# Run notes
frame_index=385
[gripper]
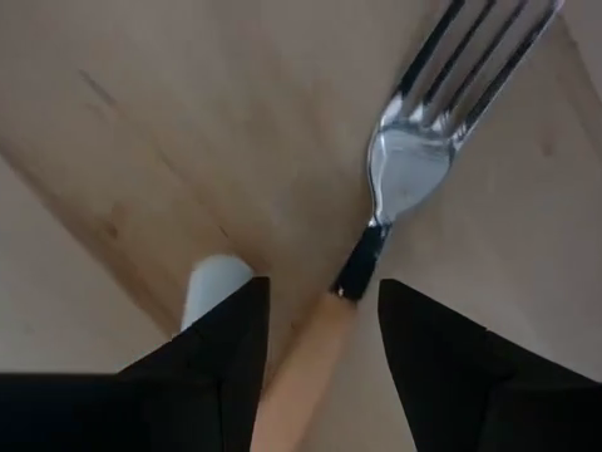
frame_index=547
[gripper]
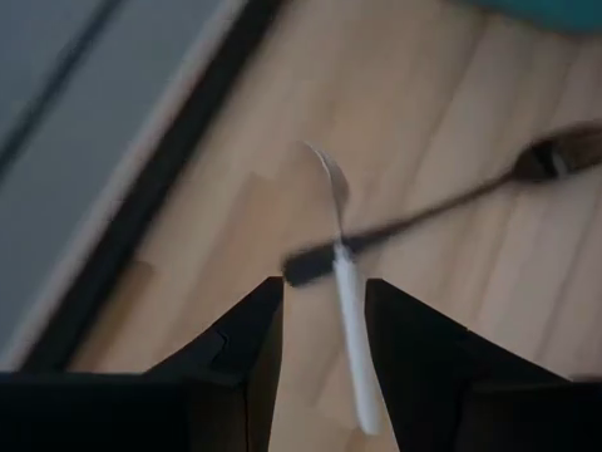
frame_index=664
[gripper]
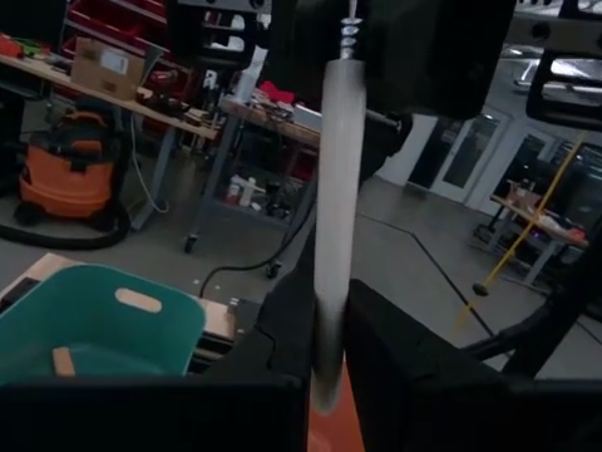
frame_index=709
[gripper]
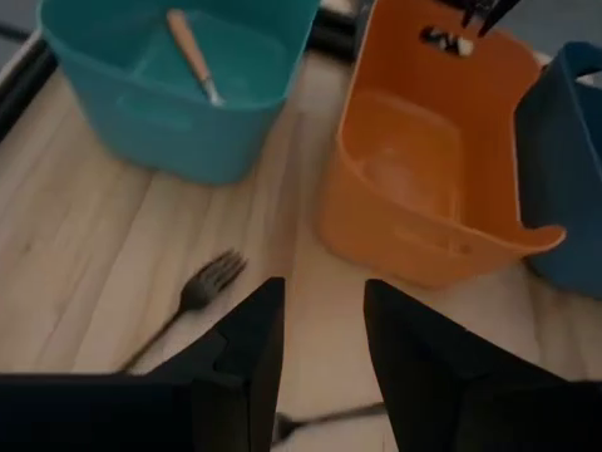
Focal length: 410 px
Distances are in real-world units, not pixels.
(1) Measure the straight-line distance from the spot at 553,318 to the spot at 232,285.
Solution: 32.2 centimeters
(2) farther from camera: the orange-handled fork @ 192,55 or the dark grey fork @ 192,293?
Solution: the orange-handled fork
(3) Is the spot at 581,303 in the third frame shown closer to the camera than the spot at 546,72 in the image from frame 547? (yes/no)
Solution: no
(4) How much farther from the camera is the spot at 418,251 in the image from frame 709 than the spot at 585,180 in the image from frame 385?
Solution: 20.6 centimeters
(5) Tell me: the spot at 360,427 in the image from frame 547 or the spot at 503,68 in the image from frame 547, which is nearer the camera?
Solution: the spot at 360,427 in the image from frame 547
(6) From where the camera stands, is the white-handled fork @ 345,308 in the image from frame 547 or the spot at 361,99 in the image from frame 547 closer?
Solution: the white-handled fork @ 345,308 in the image from frame 547
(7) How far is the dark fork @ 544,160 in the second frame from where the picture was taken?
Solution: 21.9 centimeters
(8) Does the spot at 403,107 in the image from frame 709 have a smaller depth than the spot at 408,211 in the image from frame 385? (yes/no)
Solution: no
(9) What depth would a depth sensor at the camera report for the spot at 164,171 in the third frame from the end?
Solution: 24.2 centimeters
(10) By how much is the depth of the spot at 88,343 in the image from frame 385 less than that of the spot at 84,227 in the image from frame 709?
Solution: 21.4 centimeters
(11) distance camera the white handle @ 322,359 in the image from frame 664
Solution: 9.8 centimeters
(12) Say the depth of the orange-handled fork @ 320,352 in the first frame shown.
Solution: 12.0 centimeters
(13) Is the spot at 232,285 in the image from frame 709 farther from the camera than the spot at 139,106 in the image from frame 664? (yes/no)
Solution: no
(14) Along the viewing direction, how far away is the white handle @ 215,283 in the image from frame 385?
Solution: 11.0 centimeters
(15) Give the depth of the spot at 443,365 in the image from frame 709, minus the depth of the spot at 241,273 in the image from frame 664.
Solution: -257.9 centimeters
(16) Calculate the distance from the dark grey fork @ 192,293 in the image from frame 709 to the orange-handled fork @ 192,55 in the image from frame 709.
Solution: 27.6 centimeters
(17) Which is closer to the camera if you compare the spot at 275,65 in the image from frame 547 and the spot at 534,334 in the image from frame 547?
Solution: the spot at 534,334 in the image from frame 547
